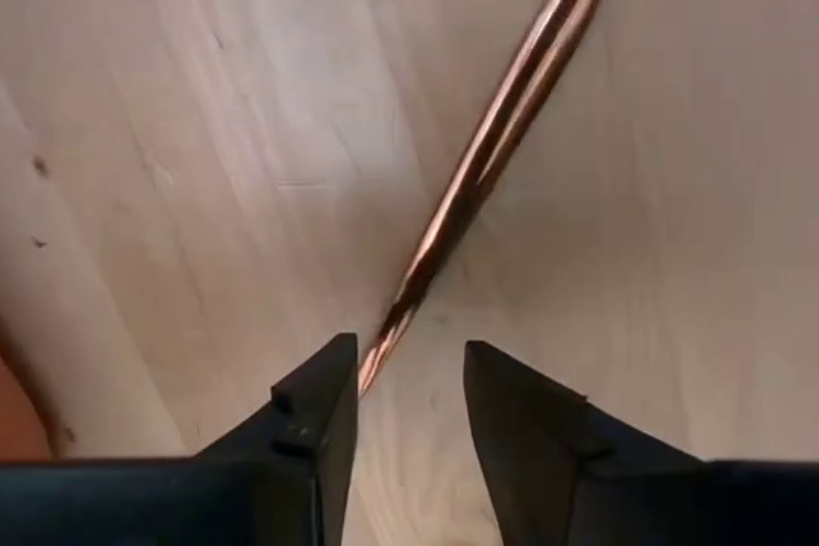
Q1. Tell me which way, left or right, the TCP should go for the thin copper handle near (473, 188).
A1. right

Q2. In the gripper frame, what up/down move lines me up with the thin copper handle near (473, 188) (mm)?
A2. up by 34

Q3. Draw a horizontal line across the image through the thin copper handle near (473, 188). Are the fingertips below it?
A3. yes

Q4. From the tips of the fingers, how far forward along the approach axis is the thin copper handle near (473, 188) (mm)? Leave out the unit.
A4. 28

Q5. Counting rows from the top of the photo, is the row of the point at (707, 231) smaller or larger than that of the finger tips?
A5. smaller

